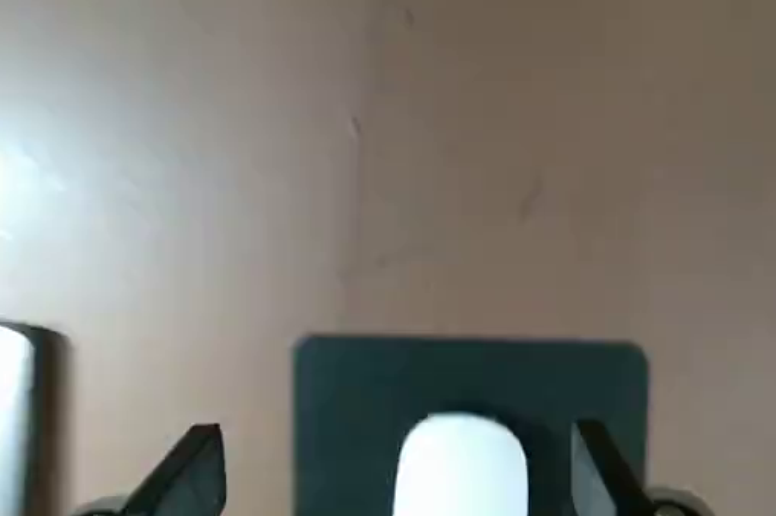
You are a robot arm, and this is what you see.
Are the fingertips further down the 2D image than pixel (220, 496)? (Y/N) N
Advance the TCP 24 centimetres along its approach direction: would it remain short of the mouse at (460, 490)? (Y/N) N
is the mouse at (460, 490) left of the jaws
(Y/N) N
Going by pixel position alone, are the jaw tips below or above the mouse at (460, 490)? above
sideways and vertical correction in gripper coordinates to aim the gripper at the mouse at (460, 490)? right 1.9 centimetres / down 8.0 centimetres
